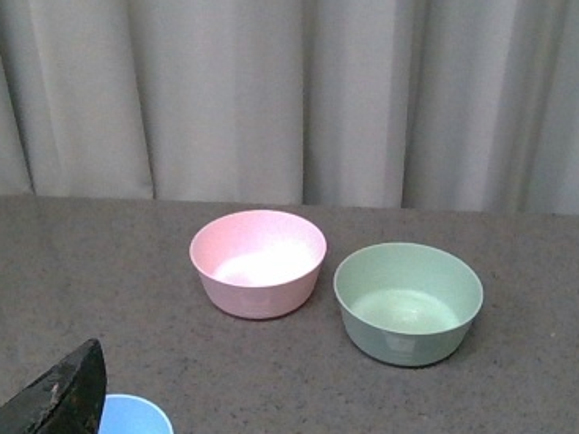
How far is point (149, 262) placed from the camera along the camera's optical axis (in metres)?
0.62

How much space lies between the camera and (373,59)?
0.63 m

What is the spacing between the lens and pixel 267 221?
0.61 meters

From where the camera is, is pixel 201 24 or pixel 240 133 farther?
pixel 240 133

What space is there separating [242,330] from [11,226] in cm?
31.1

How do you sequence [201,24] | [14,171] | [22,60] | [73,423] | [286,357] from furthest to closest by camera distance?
[14,171]
[22,60]
[201,24]
[286,357]
[73,423]

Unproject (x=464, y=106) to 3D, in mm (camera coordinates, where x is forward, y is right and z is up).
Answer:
(676, 189, 120)

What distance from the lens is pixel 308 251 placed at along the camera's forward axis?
58.2 cm

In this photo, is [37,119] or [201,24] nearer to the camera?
[201,24]

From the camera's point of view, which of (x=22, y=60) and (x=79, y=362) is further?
(x=22, y=60)

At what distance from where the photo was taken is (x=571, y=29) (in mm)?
642

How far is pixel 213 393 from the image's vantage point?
0.47 m

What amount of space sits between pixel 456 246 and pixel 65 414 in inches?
23.15

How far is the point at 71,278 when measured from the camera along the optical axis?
1.960 feet

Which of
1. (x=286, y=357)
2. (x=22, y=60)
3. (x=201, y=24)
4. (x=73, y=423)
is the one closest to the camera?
(x=73, y=423)

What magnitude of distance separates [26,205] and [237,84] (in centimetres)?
28.5

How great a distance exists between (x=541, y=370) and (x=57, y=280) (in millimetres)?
434

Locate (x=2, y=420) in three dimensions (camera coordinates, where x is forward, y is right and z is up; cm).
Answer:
(7.9, -3.6, -2.5)

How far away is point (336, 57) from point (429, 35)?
0.10 metres

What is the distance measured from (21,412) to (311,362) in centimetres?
42.9

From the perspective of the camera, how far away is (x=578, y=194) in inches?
28.20

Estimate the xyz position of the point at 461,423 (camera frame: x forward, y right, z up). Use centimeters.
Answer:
(44.2, 12.2, -14.6)

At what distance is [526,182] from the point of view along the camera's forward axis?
738mm
